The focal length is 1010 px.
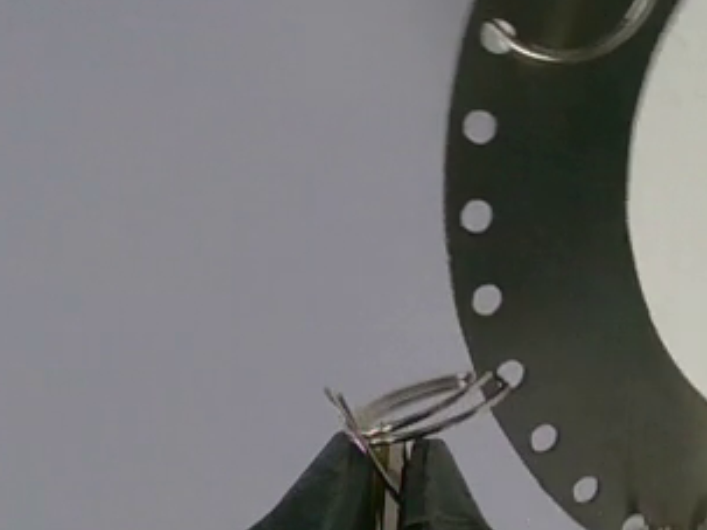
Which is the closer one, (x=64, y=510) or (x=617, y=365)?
(x=617, y=365)

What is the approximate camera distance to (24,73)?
0.685m

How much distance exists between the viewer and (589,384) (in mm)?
161

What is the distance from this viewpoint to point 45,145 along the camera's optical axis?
2.221ft

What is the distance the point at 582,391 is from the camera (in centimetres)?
16.0

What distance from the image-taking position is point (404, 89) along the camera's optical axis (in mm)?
715

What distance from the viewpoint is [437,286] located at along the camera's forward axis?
689 millimetres

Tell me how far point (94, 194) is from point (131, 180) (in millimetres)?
25

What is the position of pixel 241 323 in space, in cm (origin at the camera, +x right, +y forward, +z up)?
(-7.2, 66.8, -3.9)

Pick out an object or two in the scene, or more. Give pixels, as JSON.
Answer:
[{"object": "keyring", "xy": [544, 218]}]

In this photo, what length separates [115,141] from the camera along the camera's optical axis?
2.242ft

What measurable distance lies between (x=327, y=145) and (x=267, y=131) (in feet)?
0.137

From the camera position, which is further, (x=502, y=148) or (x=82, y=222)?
(x=82, y=222)

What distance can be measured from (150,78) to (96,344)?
18.1 centimetres

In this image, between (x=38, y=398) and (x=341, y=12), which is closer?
(x=38, y=398)

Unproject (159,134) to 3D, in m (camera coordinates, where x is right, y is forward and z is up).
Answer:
(-0.126, 0.688, 0.085)

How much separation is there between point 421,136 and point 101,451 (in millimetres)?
299

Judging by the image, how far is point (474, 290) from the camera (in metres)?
0.150
